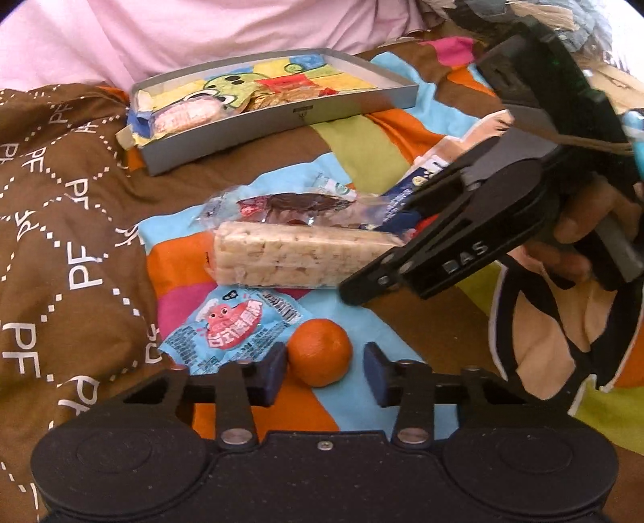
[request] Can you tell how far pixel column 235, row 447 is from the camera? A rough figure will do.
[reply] Roughly 0.06 metres from the viewpoint.
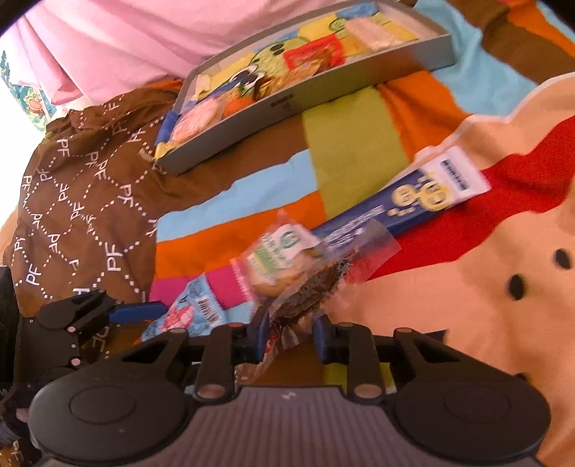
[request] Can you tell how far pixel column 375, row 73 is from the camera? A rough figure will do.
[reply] Roughly 0.20 metres from the viewpoint.
